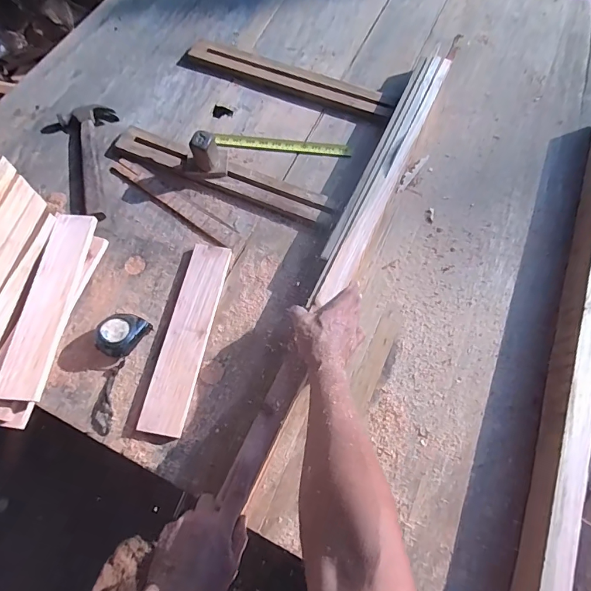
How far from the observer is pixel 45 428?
1196 millimetres

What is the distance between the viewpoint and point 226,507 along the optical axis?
46.7 cm

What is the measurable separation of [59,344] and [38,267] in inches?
5.04

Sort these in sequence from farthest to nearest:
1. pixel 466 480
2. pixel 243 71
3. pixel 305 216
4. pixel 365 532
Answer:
pixel 243 71 > pixel 305 216 > pixel 466 480 > pixel 365 532

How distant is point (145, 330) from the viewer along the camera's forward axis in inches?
24.03

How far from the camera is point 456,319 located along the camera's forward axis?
0.64 m

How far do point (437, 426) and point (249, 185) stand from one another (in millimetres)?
497

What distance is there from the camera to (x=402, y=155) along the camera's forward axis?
2.306ft

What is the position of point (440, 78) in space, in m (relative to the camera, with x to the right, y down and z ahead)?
(0.276, -0.413, 0.779)

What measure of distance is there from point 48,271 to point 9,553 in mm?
939

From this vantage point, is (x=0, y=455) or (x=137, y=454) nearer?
(x=137, y=454)

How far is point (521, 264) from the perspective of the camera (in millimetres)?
671

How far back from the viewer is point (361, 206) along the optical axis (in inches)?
25.70

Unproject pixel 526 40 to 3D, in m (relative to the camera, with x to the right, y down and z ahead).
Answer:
(0.512, -0.566, 0.907)

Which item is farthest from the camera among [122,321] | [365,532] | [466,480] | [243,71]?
[243,71]

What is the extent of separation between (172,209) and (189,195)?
0.131 feet

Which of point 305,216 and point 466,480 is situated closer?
point 466,480

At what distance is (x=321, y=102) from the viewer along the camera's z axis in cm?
83.1

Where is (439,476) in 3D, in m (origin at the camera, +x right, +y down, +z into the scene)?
(0.191, 0.240, 0.543)

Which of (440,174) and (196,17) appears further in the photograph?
(196,17)

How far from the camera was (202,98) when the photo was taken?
84.3 centimetres

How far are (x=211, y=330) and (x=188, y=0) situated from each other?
2.777 feet

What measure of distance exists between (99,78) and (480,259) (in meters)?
0.87
